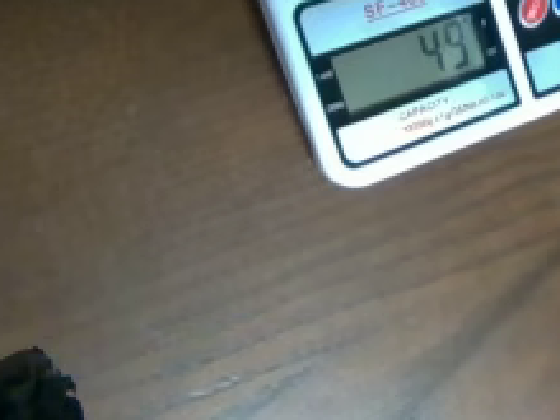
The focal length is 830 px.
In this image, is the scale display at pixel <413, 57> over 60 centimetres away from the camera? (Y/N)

N

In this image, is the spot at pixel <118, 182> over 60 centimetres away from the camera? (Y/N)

N

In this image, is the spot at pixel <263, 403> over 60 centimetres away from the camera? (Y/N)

N

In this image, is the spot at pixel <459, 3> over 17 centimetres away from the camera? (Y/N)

Y

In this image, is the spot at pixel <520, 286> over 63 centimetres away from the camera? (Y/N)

N

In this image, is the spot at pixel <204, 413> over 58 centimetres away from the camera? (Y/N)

N

